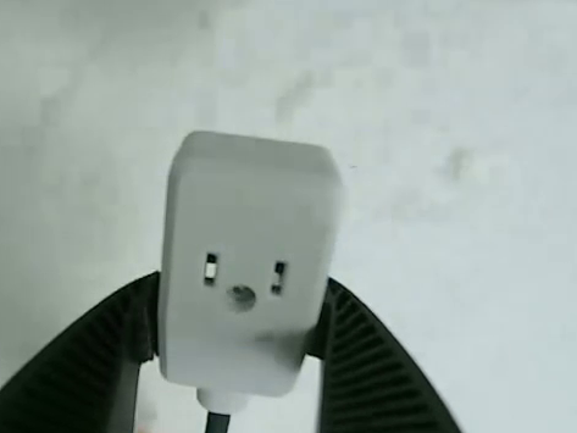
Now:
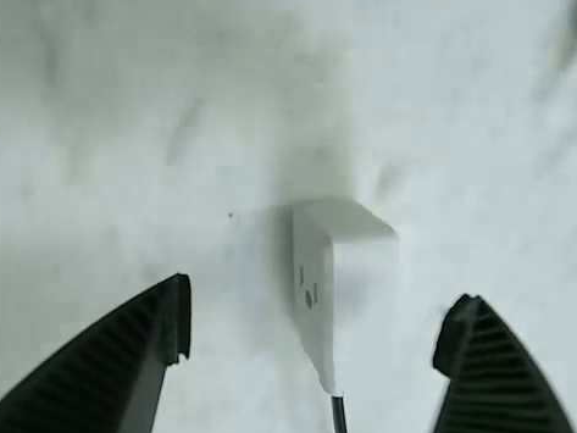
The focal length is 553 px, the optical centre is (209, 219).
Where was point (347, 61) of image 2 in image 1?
[433, 37]
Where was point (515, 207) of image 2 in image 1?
[553, 172]
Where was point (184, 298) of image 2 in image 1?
on the gripper
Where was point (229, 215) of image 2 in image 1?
hidden
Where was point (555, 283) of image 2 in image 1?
out of view
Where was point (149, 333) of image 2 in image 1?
on the gripper
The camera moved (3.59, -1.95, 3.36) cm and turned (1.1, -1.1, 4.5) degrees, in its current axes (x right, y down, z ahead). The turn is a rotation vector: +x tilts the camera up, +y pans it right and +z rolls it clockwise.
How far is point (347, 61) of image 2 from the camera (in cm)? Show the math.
Same point in image 1: (433, 37)
Lens distortion: small
Without the rotation = (433, 37) rotated by (-1.1, 1.1, -4.5) degrees = (429, 30)
Disparity in x = 429 - 347 = 82 px
Pixels from centre = 429 - 209 = 220 px
Depth = (focal length * move right - pixels from centre * move ahead) / disparity = (553 * 3.59 - 220 * 3.36) / 82 = (1985.27 - 739.2) / 82 = 1246.07 / 82 = 15.2 cm
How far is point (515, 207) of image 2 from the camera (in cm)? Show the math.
Same point in image 1: (553, 172)
Lens distortion: small
Without the rotation = (553, 172) rotated by (-1.1, 1.1, -4.5) degrees = (563, 155)
Disparity in y = 155 - 207 = -52 px
Pixels from centre = 155 - 219 = -64 px
Depth = (focal length * move down - pixels from centre * move ahead) / disparity = (553 * (-1.95) - (-64) * 3.36) / (-52) = (-1078.35 - (-215.04)) / (-52) = -863.31 / (-52) = 16.6 cm
